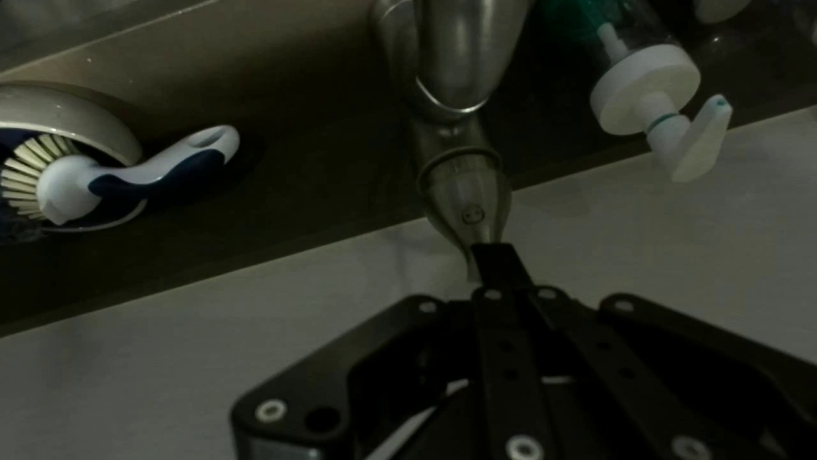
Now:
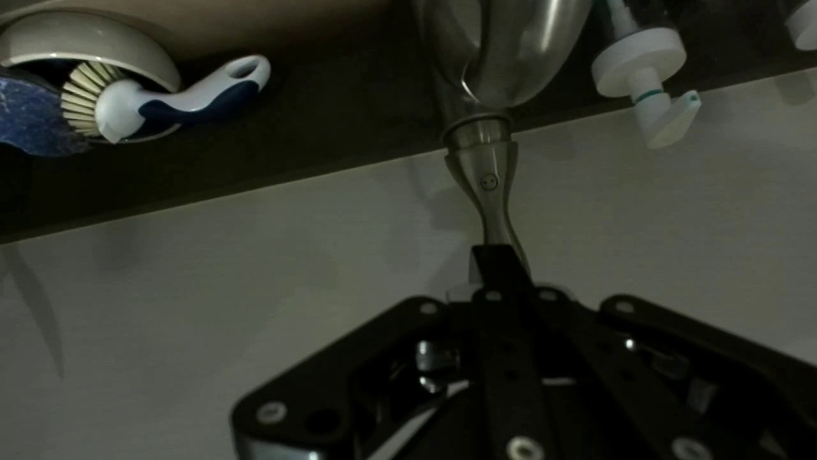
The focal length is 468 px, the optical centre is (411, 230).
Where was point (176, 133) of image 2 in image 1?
[144, 216]
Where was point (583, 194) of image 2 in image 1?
[604, 256]
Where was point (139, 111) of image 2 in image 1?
[89, 188]
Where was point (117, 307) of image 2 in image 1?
[55, 424]
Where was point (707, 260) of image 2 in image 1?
[776, 328]
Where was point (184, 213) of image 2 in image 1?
[144, 306]
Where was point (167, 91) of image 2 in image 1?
[122, 164]
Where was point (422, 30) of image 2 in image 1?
[391, 72]
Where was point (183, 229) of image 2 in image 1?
[141, 325]
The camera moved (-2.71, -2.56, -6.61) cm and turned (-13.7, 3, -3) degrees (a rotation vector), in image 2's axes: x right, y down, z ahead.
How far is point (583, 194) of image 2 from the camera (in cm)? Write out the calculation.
Match in image 1: (604, 256)
Lens distortion: small
Corrected for the turn = (604, 256) rotated by (13.7, -3, 3) degrees = (579, 153)
Disparity in y = 153 - 194 = -41 px
Pixels from centre = 153 - 230 = -77 px
Depth = (focal length * move down - pixels from centre * move ahead) / disparity = (468 * (-2.56) - (-77) * (-6.61)) / (-41) = (-1198.08 - 508.97) / (-41) = -1707.05 / (-41) = 41.6 cm
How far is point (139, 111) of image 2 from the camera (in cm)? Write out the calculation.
Match in image 1: (89, 188)
Lens distortion: small
Corrected for the turn = (89, 188) rotated by (13.7, -3, 3) degrees = (37, 47)
Disparity in x = 37 - 139 = -102 px
Pixels from centre = 37 - 411 = -374 px
Depth = (focal length * move right - pixels from centre * move ahead) / disparity = (468 * (-2.71) - (-374) * (-6.61)) / (-102) = (-1268.28 - 2472.14) / (-102) = -3740.42 / (-102) = 36.7 cm
